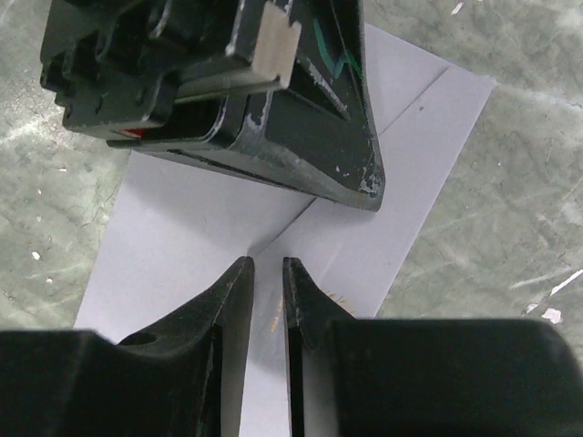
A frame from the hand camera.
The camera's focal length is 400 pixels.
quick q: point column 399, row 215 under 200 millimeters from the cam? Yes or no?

yes

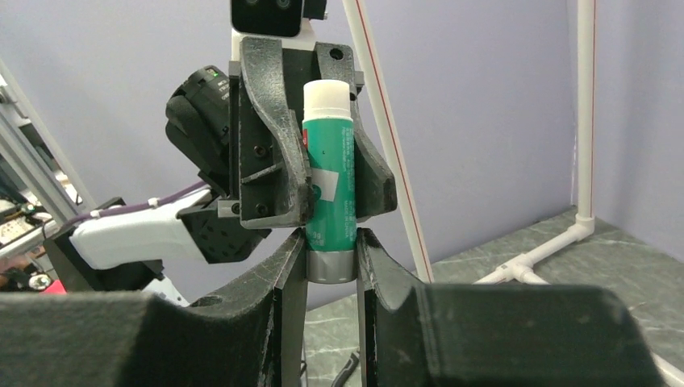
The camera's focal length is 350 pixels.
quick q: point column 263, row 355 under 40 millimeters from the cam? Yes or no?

no

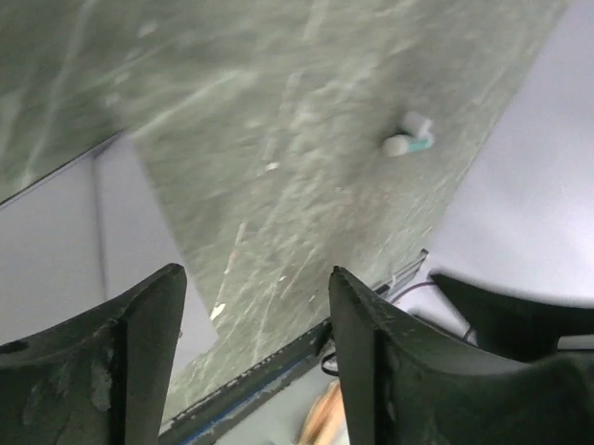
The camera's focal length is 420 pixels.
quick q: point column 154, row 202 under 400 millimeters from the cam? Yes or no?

yes

